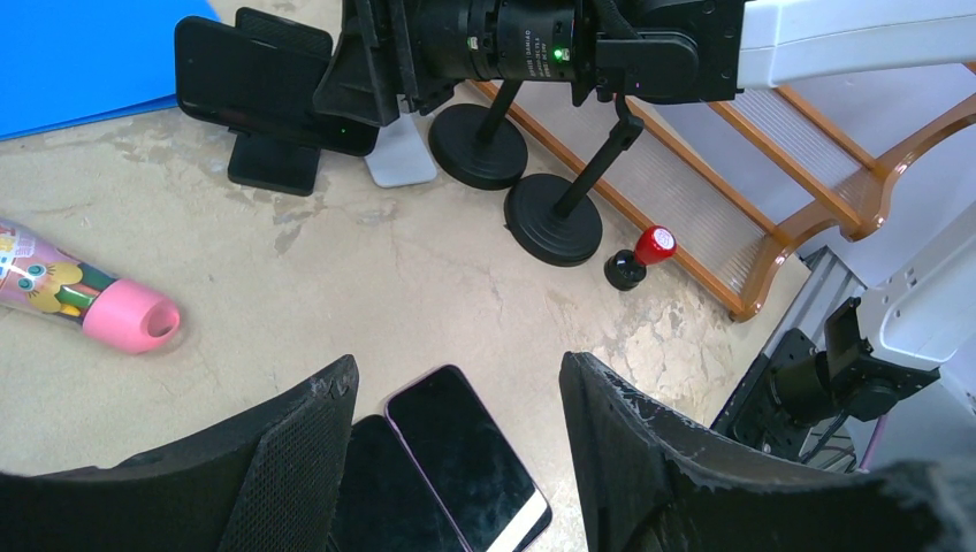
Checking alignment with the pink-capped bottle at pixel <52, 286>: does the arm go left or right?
left
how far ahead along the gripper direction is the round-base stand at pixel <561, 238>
29.2 cm
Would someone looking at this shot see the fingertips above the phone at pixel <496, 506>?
yes
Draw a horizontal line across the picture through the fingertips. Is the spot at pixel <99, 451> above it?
no
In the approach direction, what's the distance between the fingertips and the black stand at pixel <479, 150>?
37.4 cm
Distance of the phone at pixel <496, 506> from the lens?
36.5 cm
